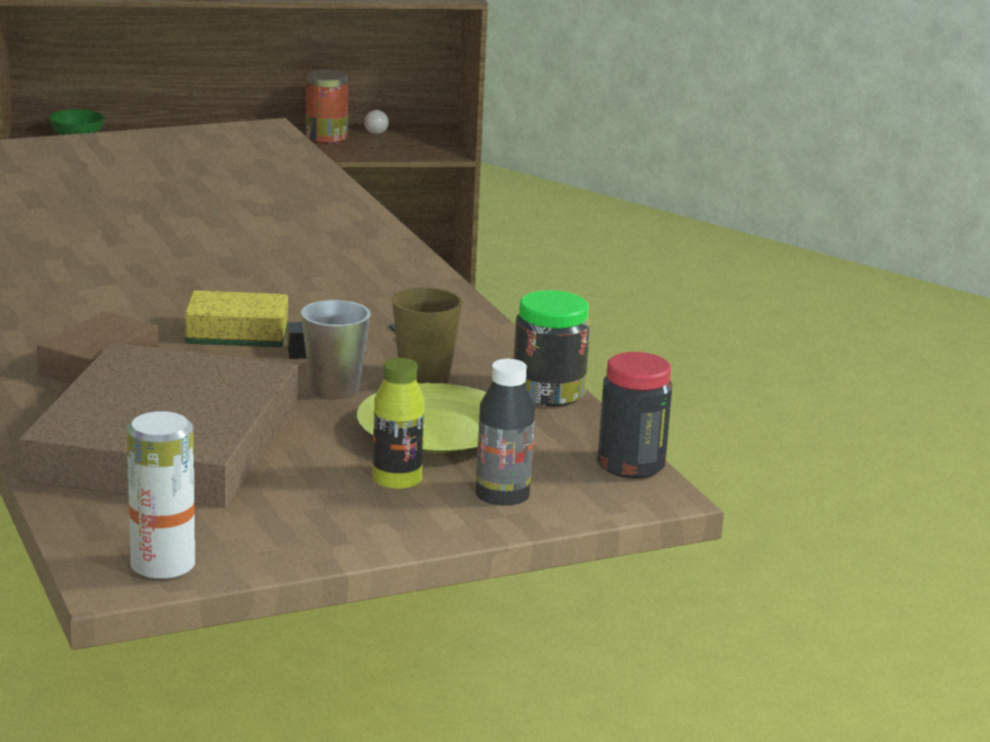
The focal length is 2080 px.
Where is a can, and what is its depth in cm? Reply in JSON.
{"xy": [160, 495], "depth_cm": 168.6}
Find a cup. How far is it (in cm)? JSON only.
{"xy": [427, 330], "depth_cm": 206.5}
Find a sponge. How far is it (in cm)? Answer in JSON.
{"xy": [236, 319], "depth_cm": 217.1}
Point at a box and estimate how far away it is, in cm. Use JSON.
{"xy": [160, 381], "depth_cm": 198.9}
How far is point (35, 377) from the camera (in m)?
2.087
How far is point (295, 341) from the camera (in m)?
2.151
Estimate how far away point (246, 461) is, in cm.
189.6
